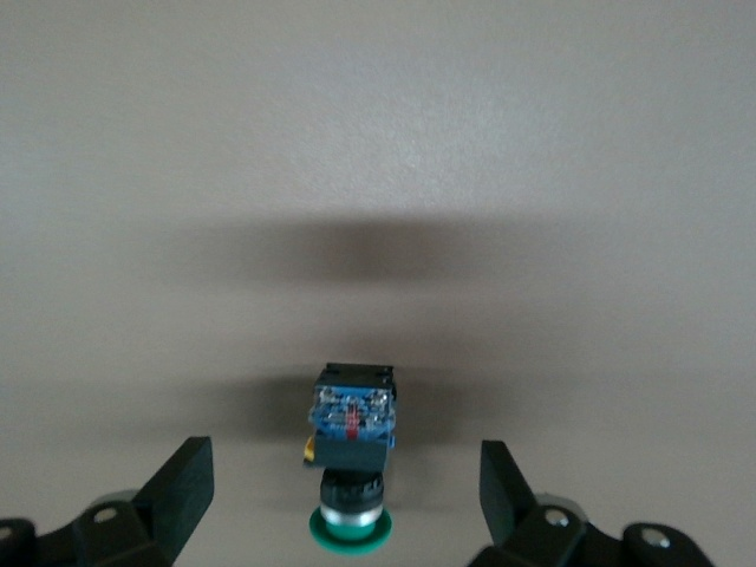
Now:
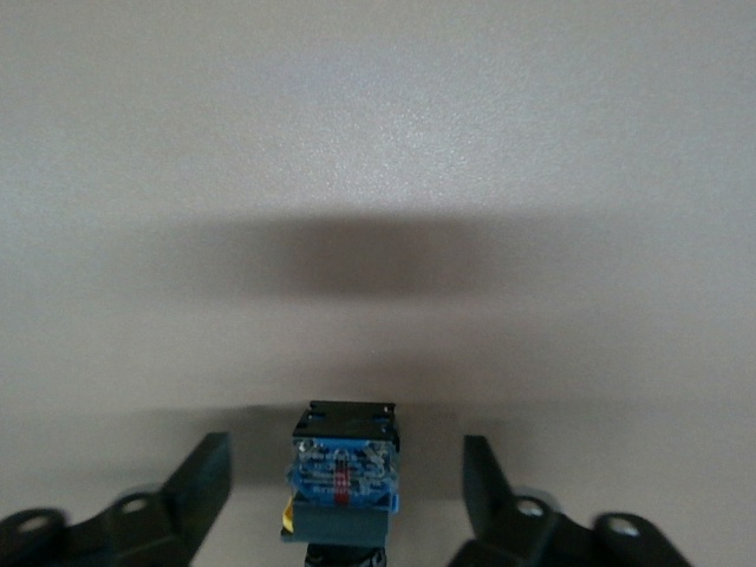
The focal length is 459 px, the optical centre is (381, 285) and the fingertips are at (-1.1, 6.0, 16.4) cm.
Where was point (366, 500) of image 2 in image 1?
[370, 435]
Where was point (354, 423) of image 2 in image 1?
[362, 378]
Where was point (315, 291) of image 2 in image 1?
[326, 278]
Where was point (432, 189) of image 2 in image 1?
[430, 198]
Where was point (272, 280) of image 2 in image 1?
[287, 272]
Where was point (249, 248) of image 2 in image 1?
[268, 245]
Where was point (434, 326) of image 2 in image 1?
[429, 307]
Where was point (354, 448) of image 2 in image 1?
[362, 394]
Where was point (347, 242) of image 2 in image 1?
[355, 240]
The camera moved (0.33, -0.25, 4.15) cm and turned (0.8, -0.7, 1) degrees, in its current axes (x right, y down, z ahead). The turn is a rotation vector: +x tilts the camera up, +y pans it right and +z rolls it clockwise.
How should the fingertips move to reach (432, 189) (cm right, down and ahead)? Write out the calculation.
Match in image 1: (430, 198)
Lens distortion: small
With the camera's turn undone = (430, 198) rotated by (-0.8, 0.7, -1) degrees = (434, 204)
Shift in y = 204 - 189 = 15 px
Pixels from centre = 204 - 285 = -81 px
Depth = (focal length * move down - pixels from centre * move ahead) / shift = (459 * (-0.25) - (-81) * 4.15) / 15 = (-114.75 - (-336.15)) / 15 = 221.4 / 15 = 14.8 cm
Right of the camera = (x - centre x) * depth / focal length = (432 - 381) * 14.8 / 459 = 1.6 cm
Down from the camera = (y - centre y) * depth / focal length = (189 - 285) * 14.8 / 459 = -3.1 cm
Offset = (right, down, depth) - fingertips = (1.6, -3.1, 14.8) - (-1.1, 6.0, 16.4) = (2.7, -9.1, -1.6) cm
Would the fingertips close on that exact spot? no
